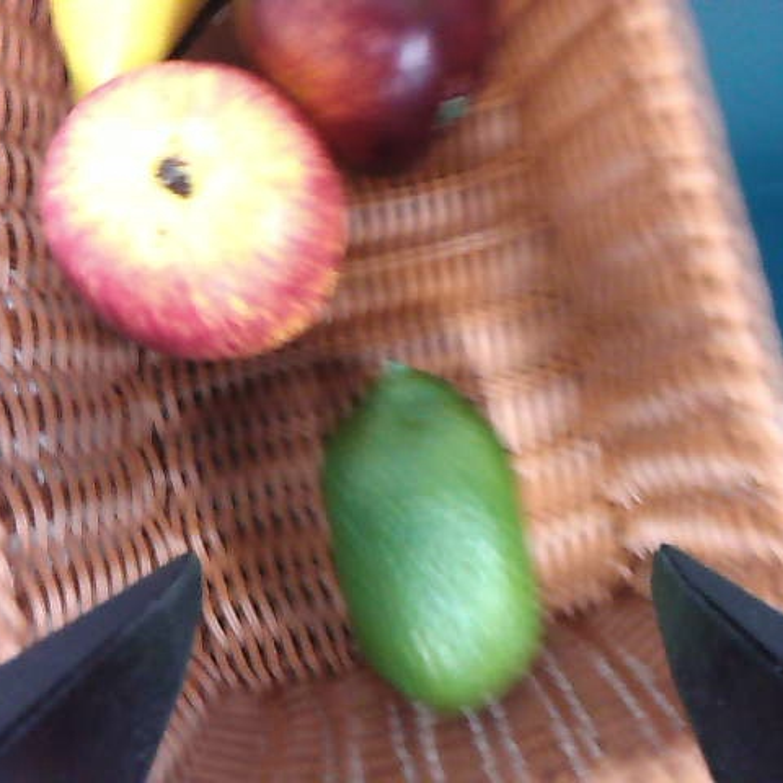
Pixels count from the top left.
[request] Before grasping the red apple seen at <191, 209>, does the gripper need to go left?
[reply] Yes
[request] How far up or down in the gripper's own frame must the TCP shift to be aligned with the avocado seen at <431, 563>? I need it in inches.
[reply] The up/down move of the end effector in its own frame that lines it up with the avocado seen at <431, 563> is 1.0 inches down.
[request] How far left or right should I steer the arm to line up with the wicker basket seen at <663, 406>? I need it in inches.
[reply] 2.5 inches right to line up with the wicker basket seen at <663, 406>.
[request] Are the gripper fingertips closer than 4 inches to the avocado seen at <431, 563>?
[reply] Yes
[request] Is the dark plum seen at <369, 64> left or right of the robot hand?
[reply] Pretty sure it's left.
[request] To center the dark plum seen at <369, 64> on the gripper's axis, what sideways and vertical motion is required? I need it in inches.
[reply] To line the gripper up with the dark plum seen at <369, 64> in its own frame, it should move 0.6 inches left and 3.2 inches up.
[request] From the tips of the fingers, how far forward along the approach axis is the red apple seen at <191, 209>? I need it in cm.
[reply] Something like 5.8 centimetres.
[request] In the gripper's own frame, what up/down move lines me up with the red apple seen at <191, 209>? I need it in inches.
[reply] The up/down move of the end effector in its own frame that lines it up with the red apple seen at <191, 209> is 2.0 inches up.
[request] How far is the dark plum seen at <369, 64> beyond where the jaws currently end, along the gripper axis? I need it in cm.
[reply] Around 9.1 centimetres to go.
